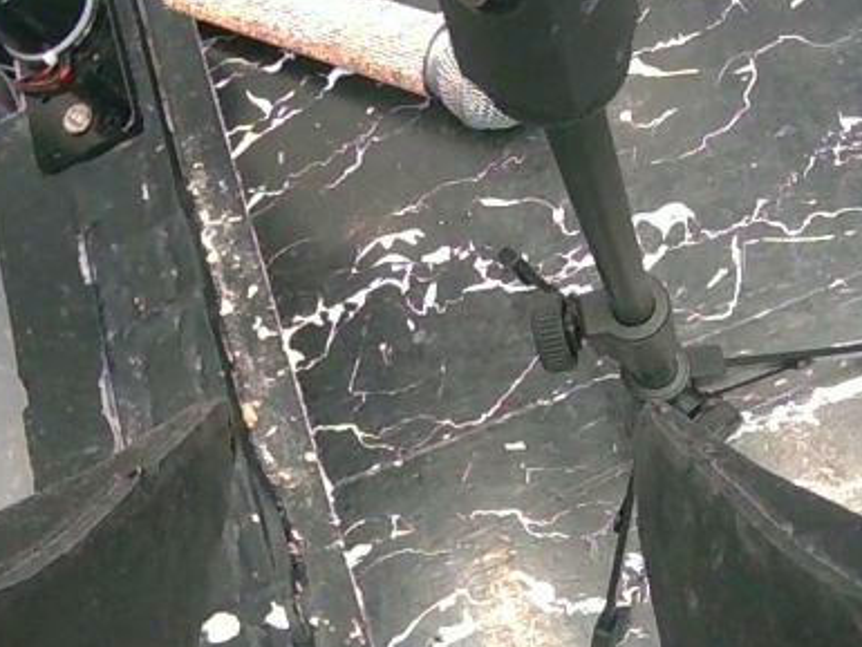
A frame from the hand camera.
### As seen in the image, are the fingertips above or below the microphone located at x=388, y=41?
below

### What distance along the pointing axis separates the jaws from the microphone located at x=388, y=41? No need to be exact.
29 centimeters

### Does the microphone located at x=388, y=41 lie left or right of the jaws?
left

